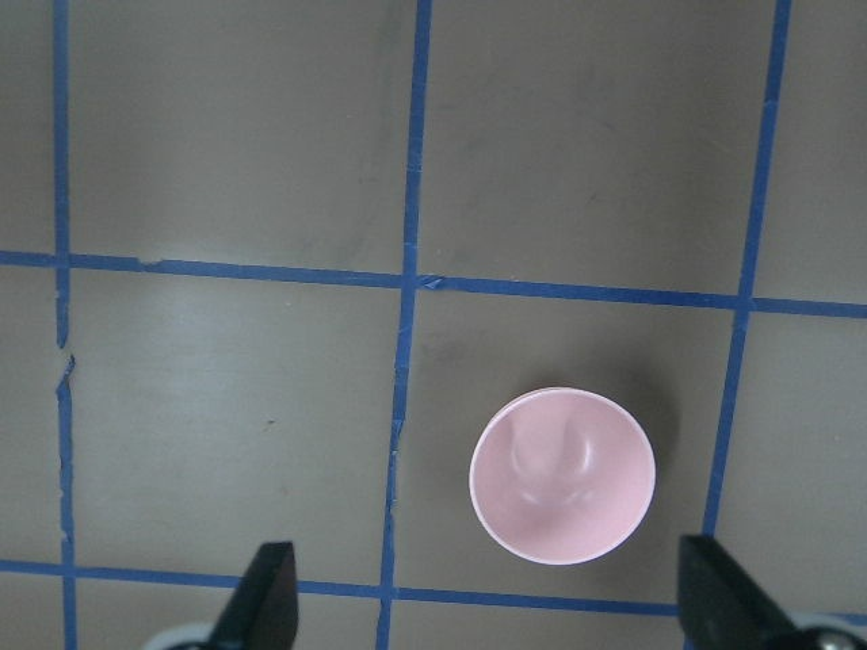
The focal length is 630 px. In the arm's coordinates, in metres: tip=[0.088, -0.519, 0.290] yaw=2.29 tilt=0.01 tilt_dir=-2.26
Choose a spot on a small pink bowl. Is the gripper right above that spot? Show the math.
Small pink bowl: pixel (561, 467)
Where the gripper would land: (457, 368)
Gap right in the image ≈ 0.074 m
Gap up in the image ≈ -0.076 m
Image right, in the arm's axes = (cos(yaw), sin(yaw)) = (cos(2.29), sin(2.29)) = (-0.659, 0.752)
Image up, in the arm's axes = (-sin(yaw), cos(yaw)) = (-0.752, -0.659)
Move = gap right × image right + gap up × image up = 0.074 × (-0.659, 0.752) + (-0.076) × (-0.752, -0.659) = (0.008, 0.106) m
Target = tip + move = (0.088, -0.519) + (0.008, 0.106) = (0.096, -0.413) m
Length of the move = √(0.008² + 0.106²) = 0.106 m
Lined up (within 0.02 m)? 0.106 ≥ 0.02, so no
